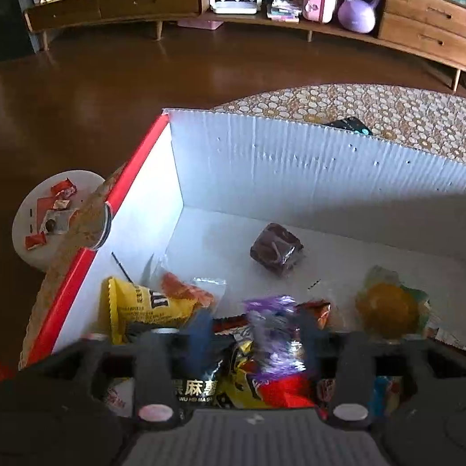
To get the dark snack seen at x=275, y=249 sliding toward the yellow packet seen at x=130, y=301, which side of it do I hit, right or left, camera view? right
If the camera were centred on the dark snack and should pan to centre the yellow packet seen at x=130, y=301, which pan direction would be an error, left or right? right
